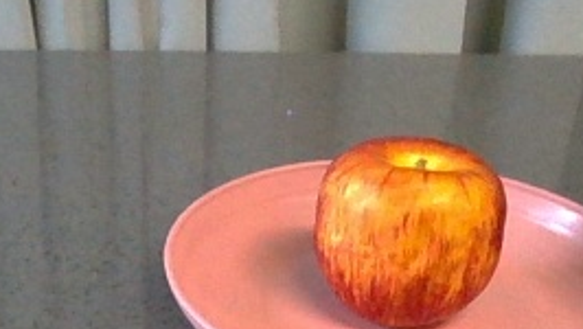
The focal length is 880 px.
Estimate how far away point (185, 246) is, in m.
0.357
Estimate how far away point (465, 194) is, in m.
0.304
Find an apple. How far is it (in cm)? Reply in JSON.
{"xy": [410, 209], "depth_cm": 30.2}
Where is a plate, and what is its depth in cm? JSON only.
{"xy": [577, 314], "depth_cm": 34.5}
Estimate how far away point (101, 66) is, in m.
0.671
